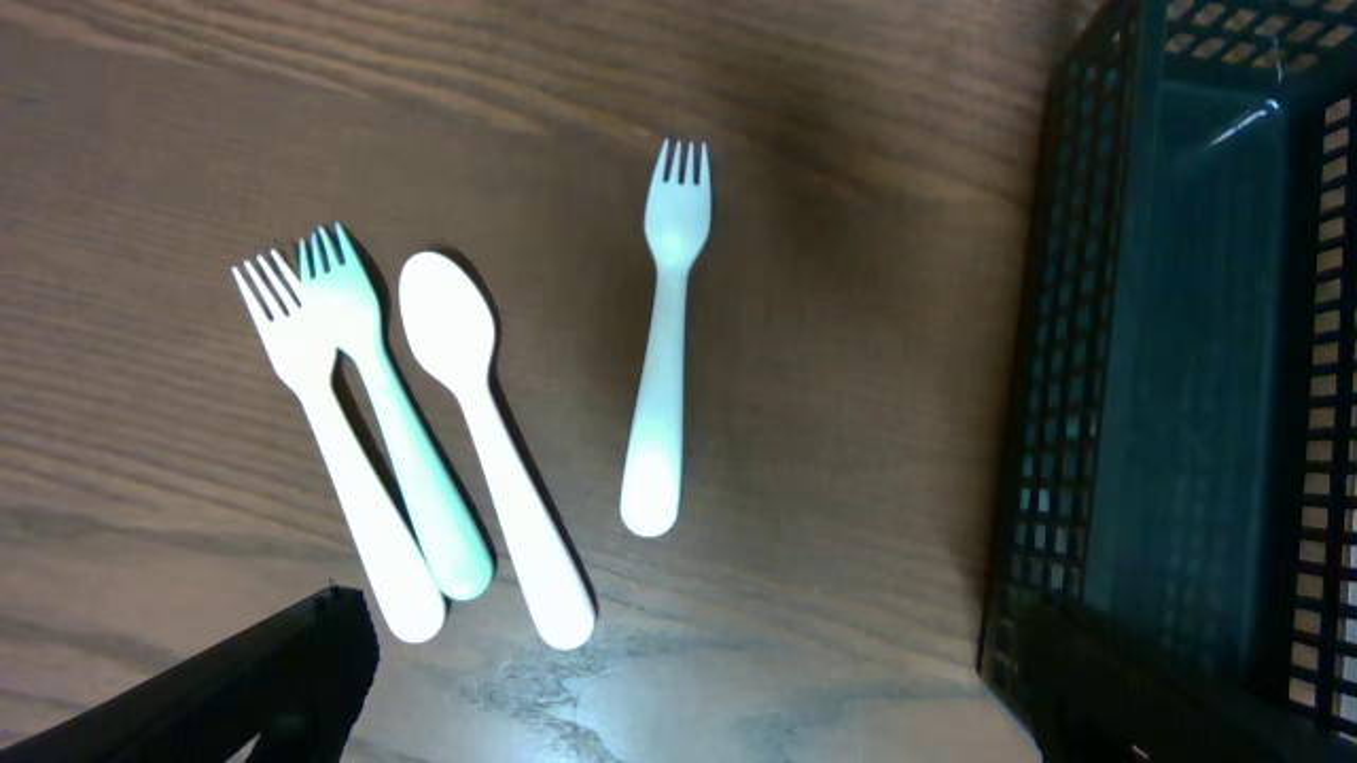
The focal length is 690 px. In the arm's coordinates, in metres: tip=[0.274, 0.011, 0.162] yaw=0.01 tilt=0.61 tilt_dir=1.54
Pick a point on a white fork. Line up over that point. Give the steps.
White fork: at (681, 183)
Going straight down, the gripper lands at: (666, 538)
Error right in the image ≈ 0.004 m
Error up in the image ≈ 0.142 m
Image right, in the arm's axes = (cos(yaw), sin(yaw)) = (cos(0.01), sin(0.01)) = (1.000, 0.010)
Image up, in the arm's axes = (-sin(yaw), cos(yaw)) = (-0.010, 1.000)
Move = error right · image right + error up · image up = 0.004 · (1.000, 0.010) + 0.142 · (-0.010, 1.000) = (0.003, 0.142) m
New position = tip + move = (0.274, 0.011) + (0.003, 0.142) = (0.277, 0.153) m
Distance to move = √(0.003² + 0.142²) = 0.142 m
Lined up before the move (within 0.02 m)? 0.142 ≥ 0.02, so no
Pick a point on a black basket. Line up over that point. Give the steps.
Black basket: at (1175, 526)
Going straight down, the gripper lands at: (666, 538)
Error right in the image ≈ 0.199 m
Error up in the image ≈ 0.006 m
Image right, in the arm's axes = (cos(yaw), sin(yaw)) = (cos(0.01), sin(0.01)) = (1.000, 0.010)
Image up, in the arm's axes = (-sin(yaw), cos(yaw)) = (-0.010, 1.000)
Move = error right · image right + error up · image up = 0.199 · (1.000, 0.010) + 0.006 · (-0.010, 1.000) = (0.199, 0.008) m
New position = tip + move = (0.274, 0.011) + (0.199, 0.008) = (0.473, 0.019) m
Distance to move = √(0.199² + 0.008²) = 0.199 m
Lined up before the move (within 0.02 m)? 0.199 ≥ 0.02, so no
